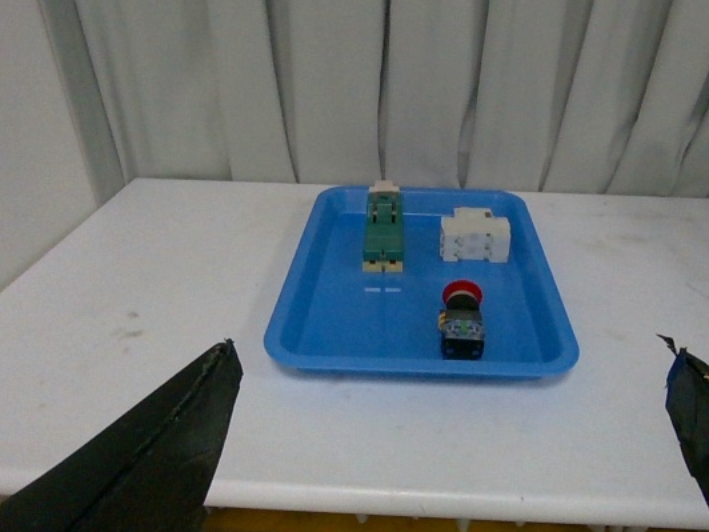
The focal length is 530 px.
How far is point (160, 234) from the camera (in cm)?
64.2
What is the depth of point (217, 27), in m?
0.61
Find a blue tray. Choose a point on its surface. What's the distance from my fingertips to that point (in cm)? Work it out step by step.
Where the fingertips would meet: pixel (444, 348), depth ≈ 10.2 cm
Blue tray: pixel (343, 318), depth ≈ 51.2 cm
Forward = object depth - fingertip depth = 51.2 - 10.2 = 41.0 cm
Right of the fingertips ≈ -6.2 cm
Down from the fingertips ≈ 5.7 cm
Distance = √(forward² + right² + down²) = √(41.0² + (-6.2)² + 5.7²) = 41.9 cm
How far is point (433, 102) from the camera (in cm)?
65.9
